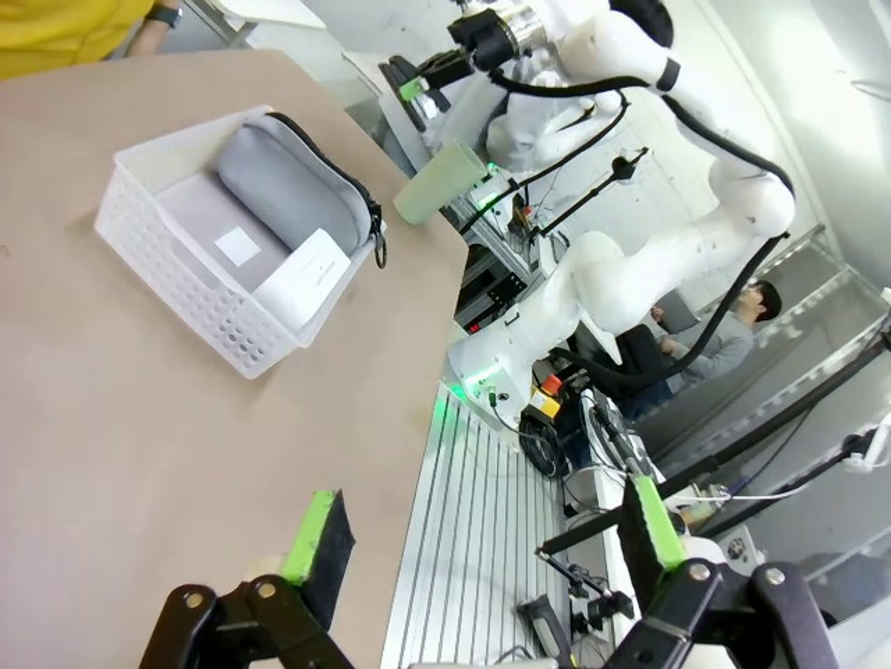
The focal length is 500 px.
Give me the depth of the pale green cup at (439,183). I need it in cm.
85.4
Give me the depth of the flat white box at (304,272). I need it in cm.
40.1
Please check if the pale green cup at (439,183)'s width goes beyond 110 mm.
no
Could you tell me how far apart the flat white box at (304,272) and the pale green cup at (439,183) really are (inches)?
20.6
